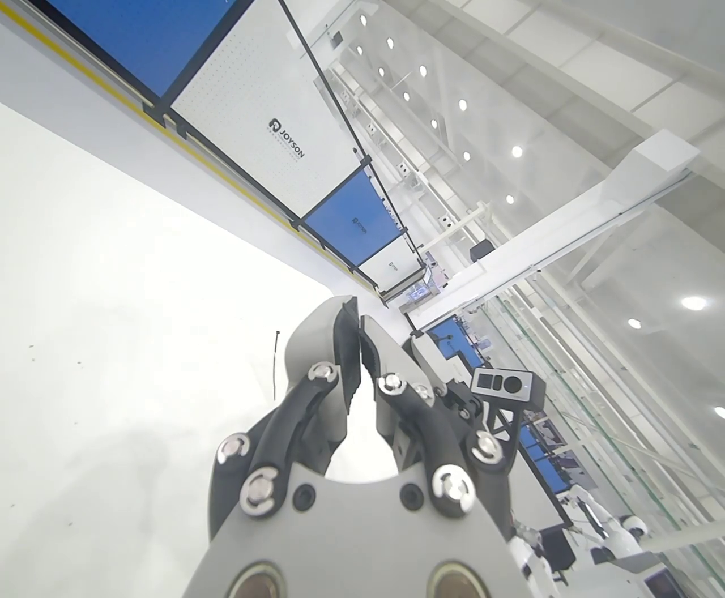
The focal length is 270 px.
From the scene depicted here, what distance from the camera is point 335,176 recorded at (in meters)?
2.29

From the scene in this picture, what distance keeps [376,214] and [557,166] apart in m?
3.02

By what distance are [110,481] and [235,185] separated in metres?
2.21

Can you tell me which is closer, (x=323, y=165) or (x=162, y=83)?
(x=162, y=83)

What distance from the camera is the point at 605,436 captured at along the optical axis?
169.66 inches

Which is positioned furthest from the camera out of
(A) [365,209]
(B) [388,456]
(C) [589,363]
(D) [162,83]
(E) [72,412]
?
(C) [589,363]

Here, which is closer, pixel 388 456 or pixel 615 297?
pixel 388 456

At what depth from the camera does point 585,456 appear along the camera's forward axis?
14.490 feet

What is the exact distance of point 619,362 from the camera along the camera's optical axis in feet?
13.82

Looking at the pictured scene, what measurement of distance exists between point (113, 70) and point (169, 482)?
2.26 metres

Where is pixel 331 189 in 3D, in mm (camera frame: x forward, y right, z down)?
(2383, -256, -1178)

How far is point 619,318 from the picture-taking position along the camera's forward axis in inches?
163.98

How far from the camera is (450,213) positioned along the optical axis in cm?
543.1

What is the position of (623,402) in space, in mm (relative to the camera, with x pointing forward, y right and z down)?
(4276, 4534, 1485)

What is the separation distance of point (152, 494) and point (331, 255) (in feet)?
9.95

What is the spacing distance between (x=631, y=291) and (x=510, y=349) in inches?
80.33

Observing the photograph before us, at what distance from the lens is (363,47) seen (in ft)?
18.07

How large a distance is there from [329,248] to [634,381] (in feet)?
17.31

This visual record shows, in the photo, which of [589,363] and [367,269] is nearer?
[367,269]

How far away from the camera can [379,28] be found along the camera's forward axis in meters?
4.87

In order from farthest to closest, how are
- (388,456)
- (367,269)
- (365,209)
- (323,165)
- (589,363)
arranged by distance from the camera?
(589,363)
(367,269)
(365,209)
(323,165)
(388,456)

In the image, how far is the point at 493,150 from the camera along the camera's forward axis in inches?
177.21

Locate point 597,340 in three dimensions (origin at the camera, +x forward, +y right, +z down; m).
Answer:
(4.463, 4.213, 0.432)
